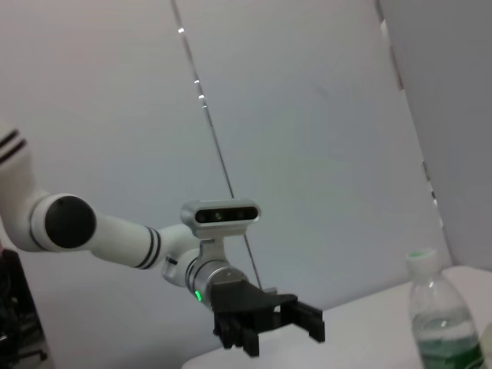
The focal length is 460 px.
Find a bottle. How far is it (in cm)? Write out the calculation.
Pixel: (443, 326)
Edges: (411, 320), (467, 306)
Apparent size = √((467 − 411)² + (320 − 306)²) = 58 px
True size ≈ 5.6 cm
Depth = focal length × true size / apparent size = 460 × 5.6 / 58 = 44.4 cm
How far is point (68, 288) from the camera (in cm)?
86.3
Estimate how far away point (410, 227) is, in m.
0.962
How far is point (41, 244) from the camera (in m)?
0.515
